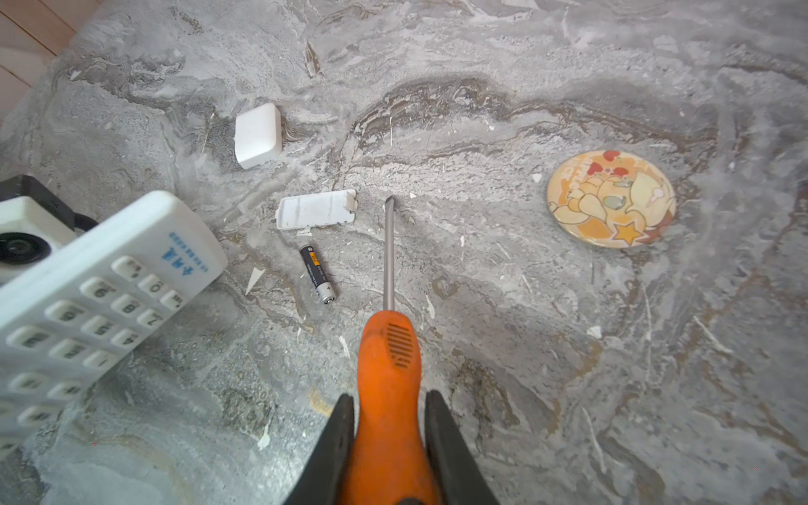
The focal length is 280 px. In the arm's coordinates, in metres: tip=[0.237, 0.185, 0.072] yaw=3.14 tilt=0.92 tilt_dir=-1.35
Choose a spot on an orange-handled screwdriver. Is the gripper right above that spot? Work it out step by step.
Orange-handled screwdriver: pixel (388, 472)
Where the gripper would land: (382, 408)
Error right in the image ≈ 0.010 m
Error up in the image ≈ -0.010 m
Image right, in the arm's axes = (cos(yaw), sin(yaw)) = (cos(3.14), sin(3.14)) = (-1.000, 0.002)
Image up, in the arm's axes = (-sin(yaw), cos(yaw)) = (-0.002, -1.000)
Move = error right · image right + error up · image up = 0.010 · (-1.000, 0.002) + (-0.010) · (-0.002, -1.000) = (-0.010, 0.010) m
New position = tip + move = (0.237, 0.185) + (-0.010, 0.010) = (0.227, 0.195) m
Length of the move = √((-0.010)² + 0.010²) = 0.014 m
Lined up (within 0.02 m)? 0.014 < 0.02, so yes
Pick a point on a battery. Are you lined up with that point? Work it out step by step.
Battery: pixel (321, 283)
Where the gripper would land: (382, 408)
Error right in the image ≈ -0.053 m
Error up in the image ≈ 0.061 m
Image right, in the arm's axes = (cos(yaw), sin(yaw)) = (cos(3.14), sin(3.14)) = (-1.000, 0.002)
Image up, in the arm's axes = (-sin(yaw), cos(yaw)) = (-0.002, -1.000)
Move = error right · image right + error up · image up = -0.053 · (-1.000, 0.002) + 0.061 · (-0.002, -1.000) = (0.053, -0.061) m
New position = tip + move = (0.237, 0.185) + (0.053, -0.061) = (0.290, 0.124) m
Length of the move = √(0.053² + (-0.061)²) = 0.081 m
Lined up (within 0.02 m)? 0.081 ≥ 0.02, so no
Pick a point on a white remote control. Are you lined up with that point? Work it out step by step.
White remote control: pixel (82, 306)
Where the gripper would land: (382, 408)
Error right in the image ≈ -0.109 m
Error up in the image ≈ 0.033 m
Image right, in the arm's axes = (cos(yaw), sin(yaw)) = (cos(3.14), sin(3.14)) = (-1.000, 0.002)
Image up, in the arm's axes = (-sin(yaw), cos(yaw)) = (-0.002, -1.000)
Move = error right · image right + error up · image up = -0.109 · (-1.000, 0.002) + 0.033 · (-0.002, -1.000) = (0.109, -0.033) m
New position = tip + move = (0.237, 0.185) + (0.109, -0.033) = (0.346, 0.152) m
Length of the move = √(0.109² + (-0.033)²) = 0.114 m
Lined up (within 0.02 m)? 0.114 ≥ 0.02, so no
